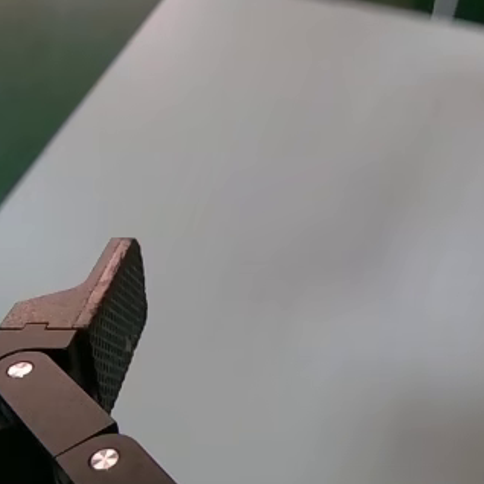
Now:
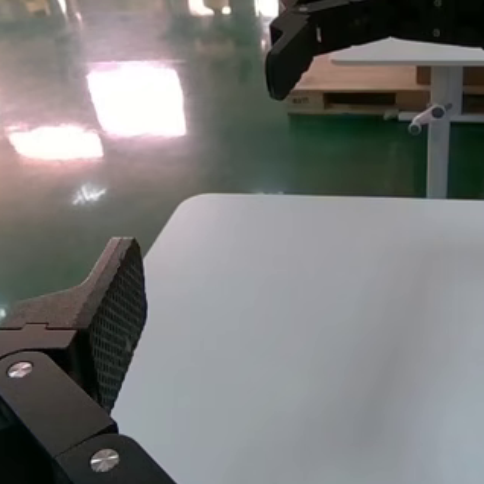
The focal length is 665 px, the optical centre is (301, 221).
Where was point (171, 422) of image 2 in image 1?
[155, 225]
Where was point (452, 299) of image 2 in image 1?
[461, 139]
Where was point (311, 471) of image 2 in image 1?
[299, 294]
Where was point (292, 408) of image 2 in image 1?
[285, 228]
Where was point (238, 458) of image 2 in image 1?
[224, 272]
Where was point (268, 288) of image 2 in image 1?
[268, 97]
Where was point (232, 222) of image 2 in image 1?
[233, 19]
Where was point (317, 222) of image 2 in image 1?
[326, 34]
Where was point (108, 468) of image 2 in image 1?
on the gripper
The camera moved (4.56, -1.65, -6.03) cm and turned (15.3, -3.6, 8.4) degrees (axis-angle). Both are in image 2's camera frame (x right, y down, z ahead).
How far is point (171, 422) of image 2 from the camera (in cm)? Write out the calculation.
Match in image 1: (155, 225)
Lens distortion: small
With the camera's turn undone = (155, 225) rotated by (-15.3, 3.6, -8.4) degrees = (209, 425)
Parallax in x = 209 - 171 = 38 px
Pixels from centre = 209 - 301 = -92 px
Depth = (focal length · move right - pixels from centre · move ahead) / parallax = (665 · 4.56 - (-92) · (-6.03)) / 38 = (3032.4 - 554.76) / 38 = 2477.64 / 38 = 65.2 cm
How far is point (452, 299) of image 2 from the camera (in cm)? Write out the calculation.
Match in image 1: (461, 139)
Lens distortion: small
With the camera's turn undone = (461, 139) rotated by (-15.3, 3.6, -8.4) degrees = (505, 291)
Parallax in x = 505 - 452 = 53 px
Pixels from centre = 505 - 301 = 204 px
Depth = (focal length · move right - pixels from centre · move ahead) / parallax = (665 · 4.56 - 204 · (-6.03)) / 53 = (3032.4 - (-1230.12)) / 53 = 4262.52 / 53 = 80.4 cm
